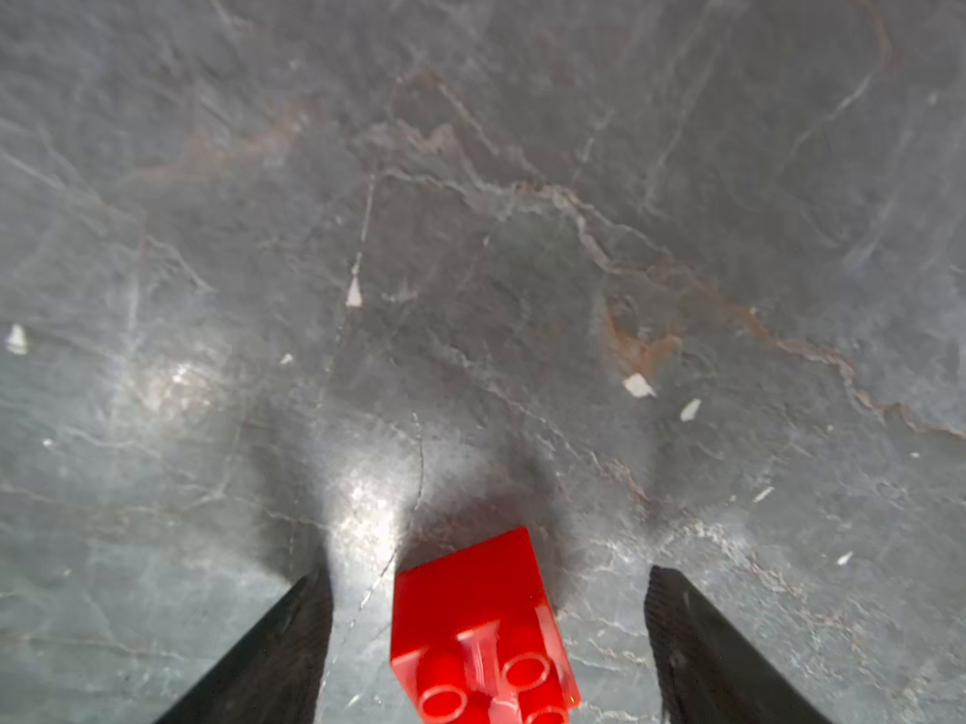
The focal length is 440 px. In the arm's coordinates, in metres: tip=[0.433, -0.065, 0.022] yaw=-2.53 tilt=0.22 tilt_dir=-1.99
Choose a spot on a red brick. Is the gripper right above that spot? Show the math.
Red brick: pixel (473, 631)
Going straight down, the gripper lands at: (490, 602)
Gap right in the image ≈ -0.006 m
Gap up in the image ≈ 0.008 m (as if seen from straight overhead; perspective puts the point's pixel below the landing spot)
Image right, in the arm's axes = (cos(yaw), sin(yaw)) = (cos(-2.53), sin(-2.53)) = (-0.819, -0.574)
Image up, in the arm's axes = (-sin(yaw), cos(yaw)) = (0.574, -0.819)
Move = gap right × image right + gap up × image up = -0.006 × (-0.819, -0.574) + 0.008 × (0.574, -0.819) = (0.010, -0.003) m
Target = tip + move = (0.433, -0.065) + (0.010, -0.003) = (0.443, -0.068) m
Distance to move = √(0.010² + (-0.003)²) = 0.010 m
Lined up (within 0.02 m)? 0.010 < 0.02, so yes
